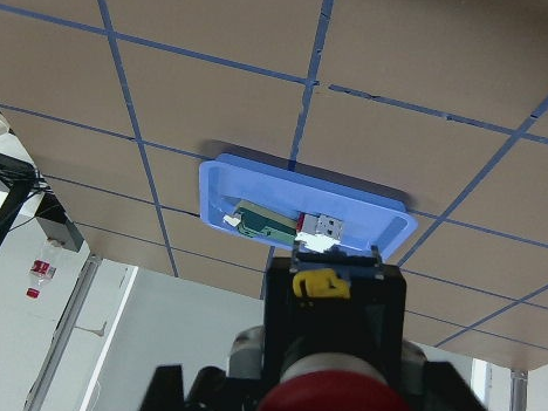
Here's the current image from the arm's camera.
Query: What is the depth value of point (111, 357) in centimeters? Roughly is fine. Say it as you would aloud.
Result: two hundred twenty-two centimetres
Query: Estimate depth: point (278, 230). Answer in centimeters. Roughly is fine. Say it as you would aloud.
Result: ninety-six centimetres
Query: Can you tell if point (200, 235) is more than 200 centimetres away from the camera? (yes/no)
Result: no
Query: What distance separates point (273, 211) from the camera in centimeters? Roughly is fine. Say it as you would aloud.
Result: ninety-five centimetres
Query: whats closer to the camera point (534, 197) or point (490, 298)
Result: point (534, 197)
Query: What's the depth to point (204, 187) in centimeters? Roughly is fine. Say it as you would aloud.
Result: eighty-nine centimetres
